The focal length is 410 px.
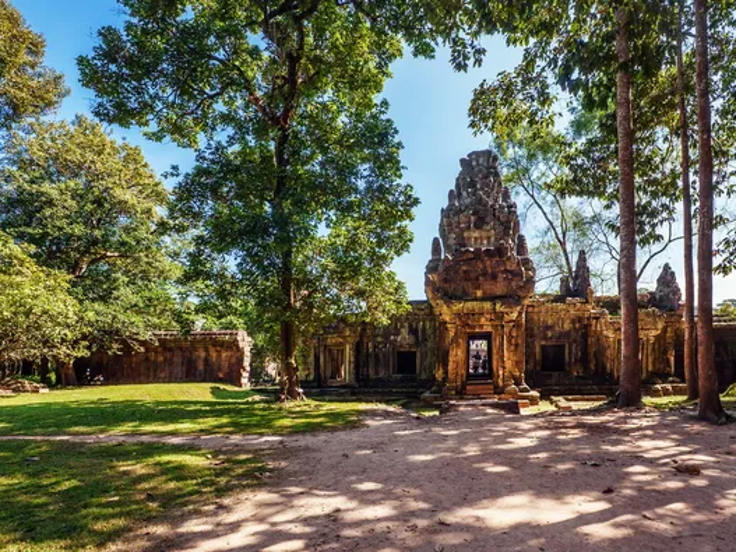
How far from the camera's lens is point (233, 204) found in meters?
12.3

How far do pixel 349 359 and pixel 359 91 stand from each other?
11.5 meters

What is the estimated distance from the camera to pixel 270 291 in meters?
11.5

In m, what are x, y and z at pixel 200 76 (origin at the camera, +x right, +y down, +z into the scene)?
(-4.81, -5.74, 12.02)

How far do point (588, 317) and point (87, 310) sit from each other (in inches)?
899

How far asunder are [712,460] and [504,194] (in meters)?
16.3

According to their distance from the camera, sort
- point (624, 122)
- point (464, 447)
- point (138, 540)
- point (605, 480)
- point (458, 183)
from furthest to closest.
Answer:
point (458, 183) > point (624, 122) > point (464, 447) > point (605, 480) > point (138, 540)

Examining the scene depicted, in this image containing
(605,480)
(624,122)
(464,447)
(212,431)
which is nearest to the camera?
(605,480)

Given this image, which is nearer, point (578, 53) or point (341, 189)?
point (578, 53)

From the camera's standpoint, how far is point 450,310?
49.5ft

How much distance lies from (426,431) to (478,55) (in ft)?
26.5

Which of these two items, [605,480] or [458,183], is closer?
[605,480]

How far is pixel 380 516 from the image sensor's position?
3.89 meters

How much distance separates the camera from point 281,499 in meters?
4.44

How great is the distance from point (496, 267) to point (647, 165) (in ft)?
19.3

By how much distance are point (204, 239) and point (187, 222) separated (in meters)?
2.13

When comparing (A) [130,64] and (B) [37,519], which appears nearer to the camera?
(B) [37,519]

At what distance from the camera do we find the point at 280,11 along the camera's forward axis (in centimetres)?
968

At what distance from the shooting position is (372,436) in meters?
7.99

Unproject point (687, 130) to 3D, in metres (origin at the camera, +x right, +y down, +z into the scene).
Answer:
(9.51, -4.31, 11.93)

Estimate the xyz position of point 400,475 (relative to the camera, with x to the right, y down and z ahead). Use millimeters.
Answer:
(409, 2511, 5164)

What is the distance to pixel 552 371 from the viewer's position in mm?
18725

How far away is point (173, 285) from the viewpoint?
2447cm
